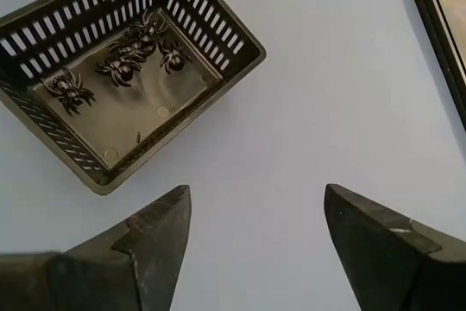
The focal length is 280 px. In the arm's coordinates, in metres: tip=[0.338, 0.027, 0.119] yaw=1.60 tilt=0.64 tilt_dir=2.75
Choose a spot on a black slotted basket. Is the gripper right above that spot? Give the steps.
Black slotted basket: pixel (15, 51)
Going straight down, the gripper lands at: (198, 211)
Gap right in the image: about -0.125 m
Gap up in the image: about 0.095 m
Image right, in the arm's axes = (cos(yaw), sin(yaw)) = (cos(1.60), sin(1.60)) = (-0.029, 1.000)
Image up, in the arm's axes = (-sin(yaw), cos(yaw)) = (-1.000, -0.029)
Move = gap right * image right + gap up * image up = -0.125 * (-0.029, 1.000) + 0.095 * (-1.000, -0.029) = (-0.091, -0.128) m
New position = tip + move = (0.338, 0.027) + (-0.091, -0.128) = (0.247, -0.101) m
Distance to move = sqrt((-0.091)^2 + (-0.128)^2) = 0.157 m
Lined up (within 0.02 m)? 0.157 >= 0.02, so no
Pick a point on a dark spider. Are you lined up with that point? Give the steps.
Dark spider: pixel (66, 90)
Going straight down, the gripper lands at: (198, 211)
Gap right in the image: about -0.103 m
Gap up in the image: about 0.087 m
Image right, in the arm's axes = (cos(yaw), sin(yaw)) = (cos(1.60), sin(1.60)) = (-0.029, 1.000)
Image up, in the arm's axes = (-sin(yaw), cos(yaw)) = (-1.000, -0.029)
Move = gap right * image right + gap up * image up = -0.103 * (-0.029, 1.000) + 0.087 * (-1.000, -0.029) = (-0.084, -0.106) m
New position = tip + move = (0.338, 0.027) + (-0.084, -0.106) = (0.254, -0.079) m
Distance to move = sqrt((-0.084)^2 + (-0.106)^2) = 0.135 m
Lined up (within 0.02 m)? 0.135 >= 0.02, so no
